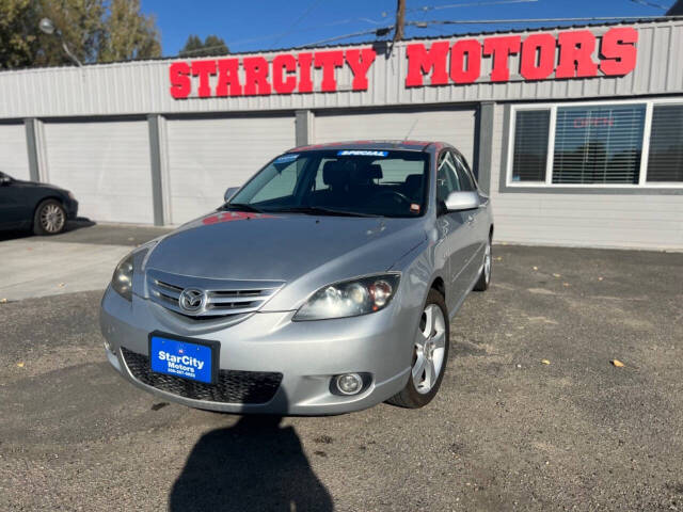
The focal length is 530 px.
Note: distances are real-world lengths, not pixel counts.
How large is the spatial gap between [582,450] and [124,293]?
267 cm

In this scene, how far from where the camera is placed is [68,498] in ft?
8.00

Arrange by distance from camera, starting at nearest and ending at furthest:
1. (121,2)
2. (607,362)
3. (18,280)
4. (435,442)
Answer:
(435,442) → (607,362) → (18,280) → (121,2)

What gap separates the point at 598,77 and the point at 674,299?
4858 millimetres

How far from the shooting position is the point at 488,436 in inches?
117

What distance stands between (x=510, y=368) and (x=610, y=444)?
111 centimetres

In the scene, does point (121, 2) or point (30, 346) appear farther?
point (121, 2)

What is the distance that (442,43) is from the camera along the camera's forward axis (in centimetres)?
984

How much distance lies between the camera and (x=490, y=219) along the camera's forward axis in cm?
596

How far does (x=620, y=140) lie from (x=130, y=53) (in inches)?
1477

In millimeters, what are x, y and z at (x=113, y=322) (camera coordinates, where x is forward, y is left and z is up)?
(2949, 1267, -371)

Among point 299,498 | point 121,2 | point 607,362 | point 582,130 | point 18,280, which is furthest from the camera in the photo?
point 121,2

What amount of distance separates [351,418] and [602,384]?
183cm

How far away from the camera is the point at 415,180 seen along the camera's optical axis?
3938 millimetres

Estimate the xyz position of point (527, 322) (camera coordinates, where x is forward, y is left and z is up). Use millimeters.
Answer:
(5113, -1795, -643)

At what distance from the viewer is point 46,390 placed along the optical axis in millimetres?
3604

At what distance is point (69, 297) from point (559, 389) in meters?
5.17

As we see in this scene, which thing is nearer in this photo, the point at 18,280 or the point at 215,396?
the point at 215,396

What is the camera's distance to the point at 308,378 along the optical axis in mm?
2541

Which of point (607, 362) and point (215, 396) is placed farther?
point (607, 362)

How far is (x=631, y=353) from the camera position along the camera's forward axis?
4.29 metres

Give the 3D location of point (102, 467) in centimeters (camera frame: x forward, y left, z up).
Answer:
(269, 121, -107)

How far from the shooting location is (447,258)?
143 inches
